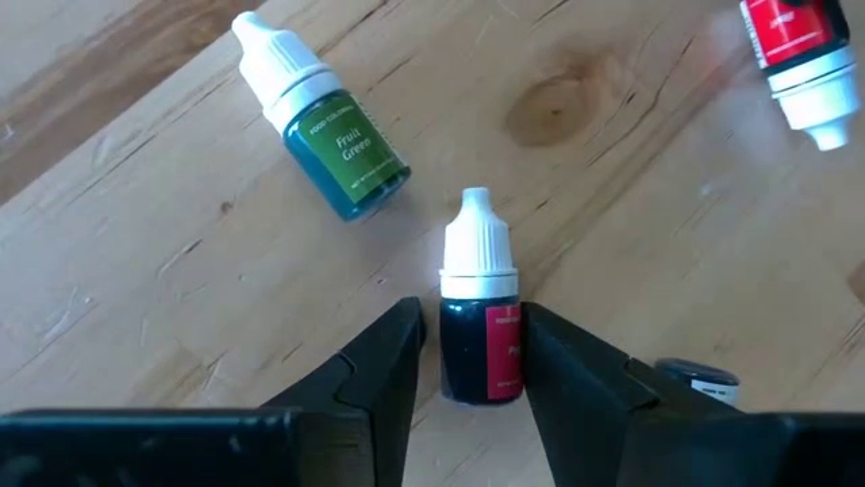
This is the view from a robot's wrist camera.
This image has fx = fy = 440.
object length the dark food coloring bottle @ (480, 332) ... 5 cm.
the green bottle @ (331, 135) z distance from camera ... 8 cm.
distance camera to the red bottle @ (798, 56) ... 11 cm.
